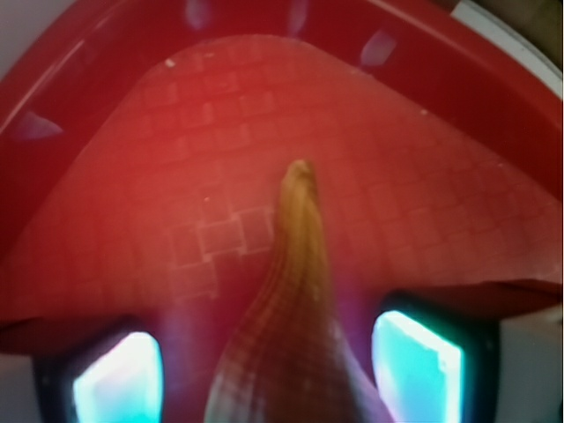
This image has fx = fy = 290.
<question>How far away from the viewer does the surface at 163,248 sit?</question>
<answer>About 68 millimetres.</answer>
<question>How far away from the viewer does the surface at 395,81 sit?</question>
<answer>About 78 millimetres from the camera.</answer>
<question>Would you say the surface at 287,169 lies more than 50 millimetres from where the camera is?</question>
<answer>Yes.</answer>
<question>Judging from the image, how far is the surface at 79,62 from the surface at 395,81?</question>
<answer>Roughly 80 millimetres.</answer>
